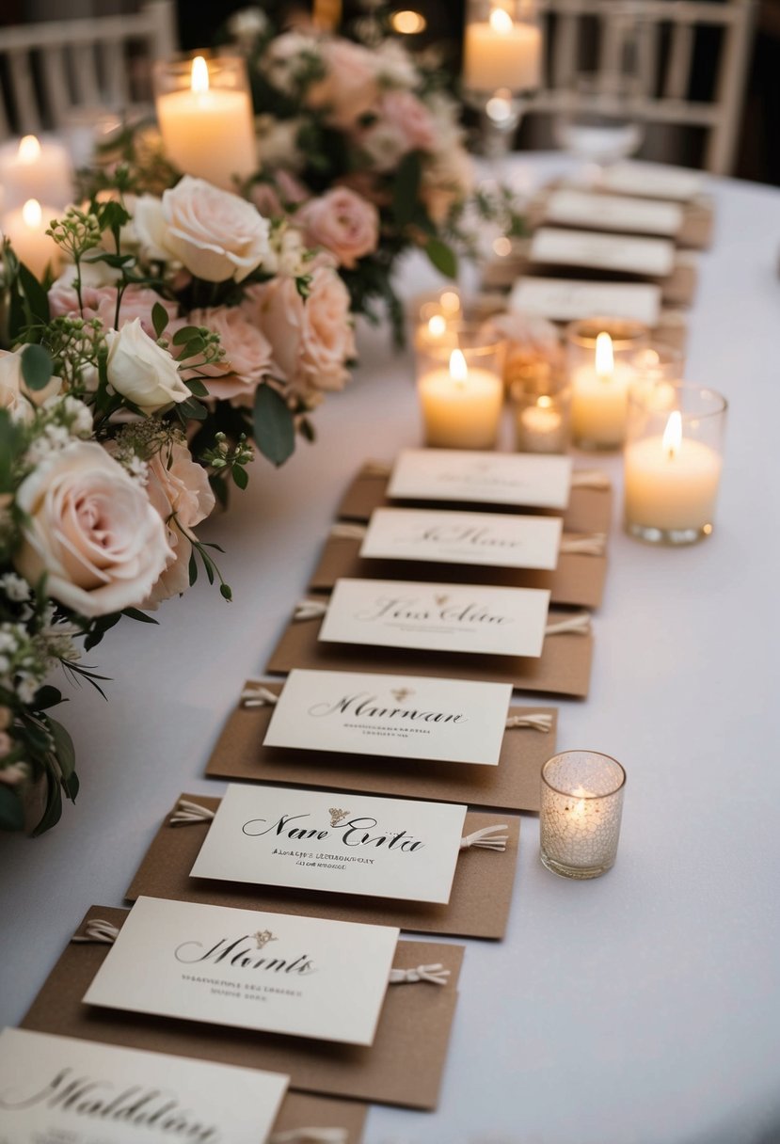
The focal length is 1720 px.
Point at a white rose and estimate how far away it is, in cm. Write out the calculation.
Pixel: (90, 531)
Edge pixels: (52, 455), (127, 607)
Size in pixels = √((127 - 52)² + (607 - 455)²) = 169 px
Physical size ≈ 5.9 cm
Distance = focal length · physical size / size in pixels = 1720 · 5.9 / 169 = 60.0 cm
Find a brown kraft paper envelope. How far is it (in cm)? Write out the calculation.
Pixel: (296, 1057)
Edge pixels: (32, 1006), (444, 1047)
Size in pixels = √((444 - 32)² + (1047 - 1006)²) = 414 px
Physical size ≈ 14.5 cm
Distance = focal length · physical size / size in pixels = 1720 · 14.5 / 414 = 60.2 cm
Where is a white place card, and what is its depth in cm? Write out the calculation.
Pixel: (248, 970)
Edge pixels: (106, 959), (386, 981)
Size in pixels = √((386 - 106)² + (981 - 959)²) = 281 px
Physical size ≈ 10.1 cm
Distance = focal length · physical size / size in pixels = 1720 · 10.1 / 281 = 61.8 cm
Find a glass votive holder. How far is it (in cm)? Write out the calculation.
Pixel: (673, 462)
Edge pixels: (664, 544), (680, 382)
Size in pixels = √((680 - 664)² + (544 - 382)²) = 163 px
Physical size ≈ 8.3 cm
Distance = focal length · physical size / size in pixels = 1720 · 8.3 / 163 = 87.6 cm
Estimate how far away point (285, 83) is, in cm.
109.7
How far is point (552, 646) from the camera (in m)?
0.795
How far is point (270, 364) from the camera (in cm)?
84.2
